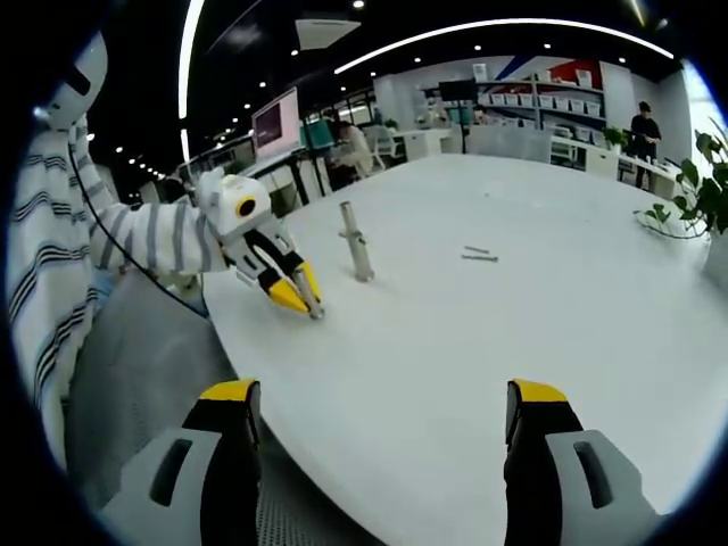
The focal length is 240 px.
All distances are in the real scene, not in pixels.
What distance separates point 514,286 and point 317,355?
9.27 inches

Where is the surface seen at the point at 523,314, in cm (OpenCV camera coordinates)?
(15.5, 3.9, 21.7)

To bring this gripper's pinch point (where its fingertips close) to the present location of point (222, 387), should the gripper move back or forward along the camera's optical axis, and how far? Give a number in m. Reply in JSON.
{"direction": "back", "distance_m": 0.046}

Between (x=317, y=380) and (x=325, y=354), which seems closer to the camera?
(x=317, y=380)

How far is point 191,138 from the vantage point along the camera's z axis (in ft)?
10.602

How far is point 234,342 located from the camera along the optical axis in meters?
0.266

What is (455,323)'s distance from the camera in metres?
0.231

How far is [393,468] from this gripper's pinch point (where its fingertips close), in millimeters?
74

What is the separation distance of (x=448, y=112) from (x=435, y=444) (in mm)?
4634

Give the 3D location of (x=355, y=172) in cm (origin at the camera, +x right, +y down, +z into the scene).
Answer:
(-21.5, -110.8, 237.1)

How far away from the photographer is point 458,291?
26.8 centimetres

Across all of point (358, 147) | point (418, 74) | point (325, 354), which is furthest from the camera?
point (418, 74)

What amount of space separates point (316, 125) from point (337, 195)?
141.7cm

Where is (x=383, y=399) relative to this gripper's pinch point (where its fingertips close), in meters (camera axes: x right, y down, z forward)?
(0.003, 0.039, 0.055)

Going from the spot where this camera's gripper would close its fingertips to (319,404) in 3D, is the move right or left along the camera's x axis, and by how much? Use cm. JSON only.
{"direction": "left", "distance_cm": 5.4}

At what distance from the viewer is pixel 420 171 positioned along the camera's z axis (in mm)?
810

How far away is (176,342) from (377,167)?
2612mm

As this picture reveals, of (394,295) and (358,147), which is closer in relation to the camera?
(394,295)

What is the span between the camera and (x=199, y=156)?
11.565 feet

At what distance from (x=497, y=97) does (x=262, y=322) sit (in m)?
5.525

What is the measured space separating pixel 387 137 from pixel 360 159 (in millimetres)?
1363

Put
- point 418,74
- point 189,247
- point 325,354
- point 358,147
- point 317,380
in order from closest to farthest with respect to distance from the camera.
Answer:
point 317,380 → point 325,354 → point 189,247 → point 358,147 → point 418,74

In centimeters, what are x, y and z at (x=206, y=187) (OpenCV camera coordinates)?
(-18.5, -9.8, 20.2)

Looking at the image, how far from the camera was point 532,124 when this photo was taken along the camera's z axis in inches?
127.16

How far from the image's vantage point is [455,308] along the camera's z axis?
24.7 centimetres

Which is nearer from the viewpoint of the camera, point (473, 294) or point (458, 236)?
point (473, 294)

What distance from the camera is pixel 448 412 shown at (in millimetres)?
159
